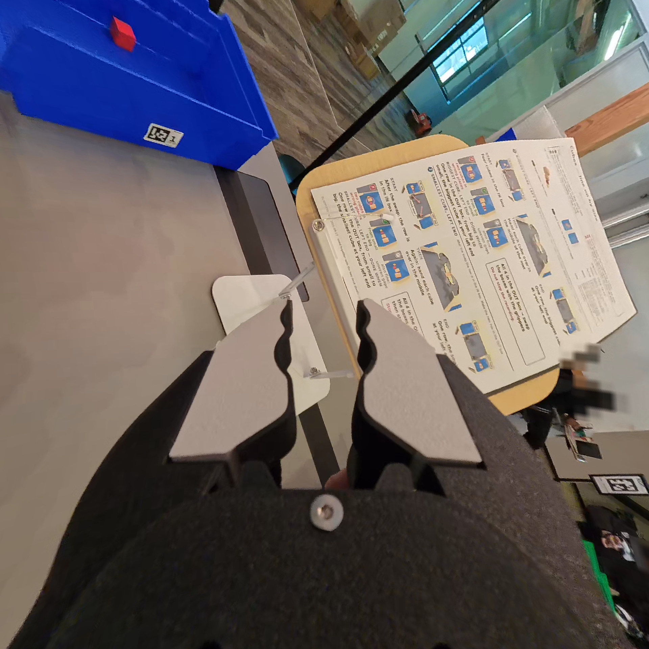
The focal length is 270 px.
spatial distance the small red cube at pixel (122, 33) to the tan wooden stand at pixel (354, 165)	37 centimeters
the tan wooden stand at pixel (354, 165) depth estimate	32 centimeters
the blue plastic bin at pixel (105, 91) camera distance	28 centimeters
